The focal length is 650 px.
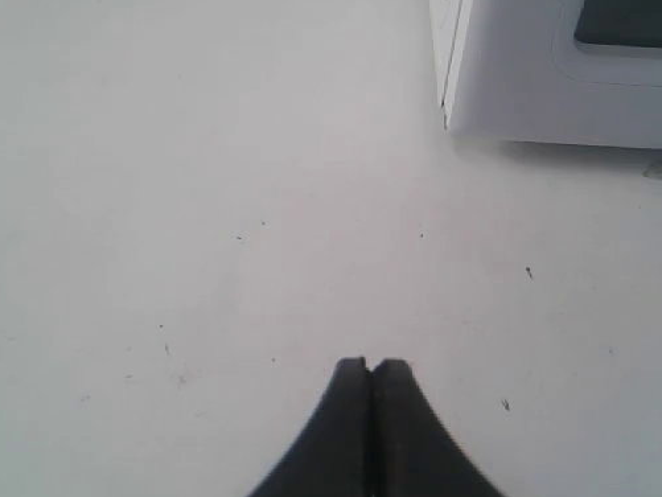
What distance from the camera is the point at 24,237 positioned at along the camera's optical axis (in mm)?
309

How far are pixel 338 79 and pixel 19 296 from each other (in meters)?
0.232

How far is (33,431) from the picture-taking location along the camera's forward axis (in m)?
0.242

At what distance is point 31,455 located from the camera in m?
0.236

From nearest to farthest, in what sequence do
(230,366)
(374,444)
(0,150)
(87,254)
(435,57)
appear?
(374,444) → (230,366) → (87,254) → (0,150) → (435,57)

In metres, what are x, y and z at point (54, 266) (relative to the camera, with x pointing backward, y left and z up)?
(-0.297, 0.122, -0.008)

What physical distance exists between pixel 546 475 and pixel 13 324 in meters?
0.216

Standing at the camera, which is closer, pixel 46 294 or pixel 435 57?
pixel 46 294

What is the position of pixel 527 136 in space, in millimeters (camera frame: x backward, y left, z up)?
(-341, -105, 60)

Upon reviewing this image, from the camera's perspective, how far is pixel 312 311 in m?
0.284

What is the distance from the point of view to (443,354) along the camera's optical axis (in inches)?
10.66

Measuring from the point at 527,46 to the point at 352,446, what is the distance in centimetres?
25.9

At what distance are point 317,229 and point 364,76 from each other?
0.149 m

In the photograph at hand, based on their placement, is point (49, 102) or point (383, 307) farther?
point (49, 102)

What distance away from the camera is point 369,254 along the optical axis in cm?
31.1

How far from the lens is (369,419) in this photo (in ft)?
0.307

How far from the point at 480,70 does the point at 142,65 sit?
0.224 metres

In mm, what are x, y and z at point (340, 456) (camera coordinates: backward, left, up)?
(-84, -1, -26)

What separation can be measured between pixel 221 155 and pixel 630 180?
22.8cm

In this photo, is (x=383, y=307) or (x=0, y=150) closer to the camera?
(x=383, y=307)

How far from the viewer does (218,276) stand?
29.7cm

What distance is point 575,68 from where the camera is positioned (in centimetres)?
30.7

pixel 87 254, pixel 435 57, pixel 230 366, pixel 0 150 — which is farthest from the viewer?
pixel 435 57
